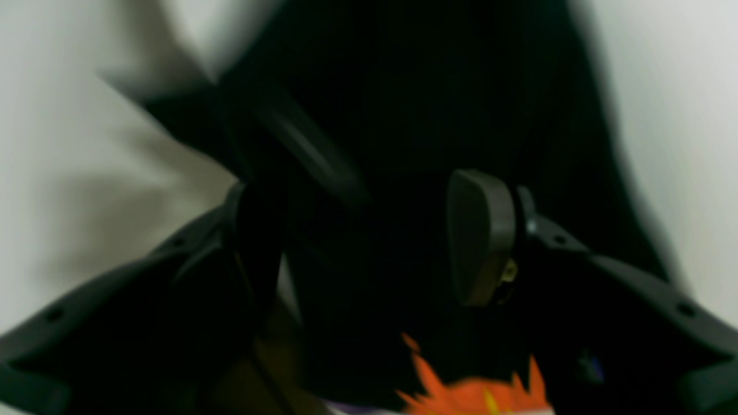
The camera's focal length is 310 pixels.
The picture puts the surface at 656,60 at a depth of 11.8 cm.
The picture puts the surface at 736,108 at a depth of 11.1 cm.
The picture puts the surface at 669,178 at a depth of 12.7 cm.
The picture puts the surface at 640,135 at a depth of 12.7 cm.
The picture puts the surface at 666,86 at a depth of 11.9 cm.
